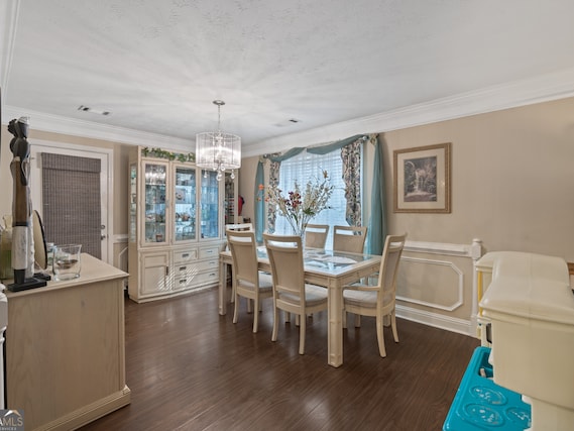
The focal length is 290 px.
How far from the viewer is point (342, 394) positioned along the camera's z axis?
2.08 metres

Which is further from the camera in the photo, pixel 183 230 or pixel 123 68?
pixel 183 230

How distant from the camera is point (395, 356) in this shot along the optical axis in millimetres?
2610

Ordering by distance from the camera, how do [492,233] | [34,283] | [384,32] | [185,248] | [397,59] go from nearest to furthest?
1. [34,283]
2. [384,32]
3. [397,59]
4. [492,233]
5. [185,248]

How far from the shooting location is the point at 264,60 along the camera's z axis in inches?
90.1

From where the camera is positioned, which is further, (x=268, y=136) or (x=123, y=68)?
(x=268, y=136)

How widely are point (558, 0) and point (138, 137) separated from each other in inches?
189

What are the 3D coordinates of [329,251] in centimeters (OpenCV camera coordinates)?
(54, 46, 364)

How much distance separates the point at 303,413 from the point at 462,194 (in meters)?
2.69

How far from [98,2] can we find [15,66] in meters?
1.39

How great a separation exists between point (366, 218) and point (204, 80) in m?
2.58

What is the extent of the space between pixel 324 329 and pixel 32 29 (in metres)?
3.56

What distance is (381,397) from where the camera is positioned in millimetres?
2051

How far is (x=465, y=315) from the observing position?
313cm

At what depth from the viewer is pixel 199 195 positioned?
4804mm

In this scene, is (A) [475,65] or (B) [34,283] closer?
(B) [34,283]

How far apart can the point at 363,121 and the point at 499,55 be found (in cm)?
170

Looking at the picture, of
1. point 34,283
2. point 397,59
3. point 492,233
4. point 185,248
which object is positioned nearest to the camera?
point 34,283

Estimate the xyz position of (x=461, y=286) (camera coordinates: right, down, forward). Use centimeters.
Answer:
(191, 77, 316)

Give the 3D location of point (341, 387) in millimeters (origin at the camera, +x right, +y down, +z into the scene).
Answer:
(411, 1298, 2165)

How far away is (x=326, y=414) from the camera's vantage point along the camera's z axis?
6.15ft

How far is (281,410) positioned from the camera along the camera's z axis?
190cm

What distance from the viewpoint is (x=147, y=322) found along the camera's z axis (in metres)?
3.33
